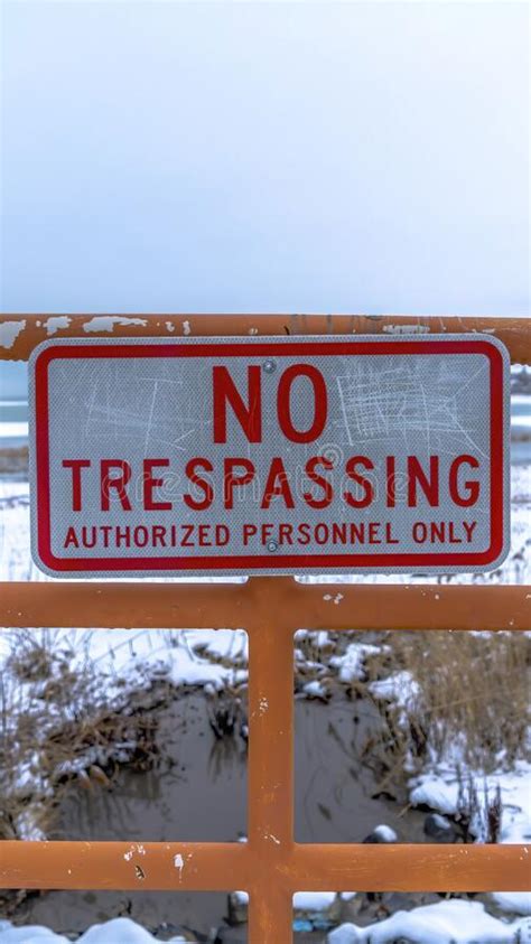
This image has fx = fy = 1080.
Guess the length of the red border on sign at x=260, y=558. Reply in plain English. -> Somewhere around 0.59 metres.
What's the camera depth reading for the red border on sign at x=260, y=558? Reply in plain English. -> 1.37 metres or so.
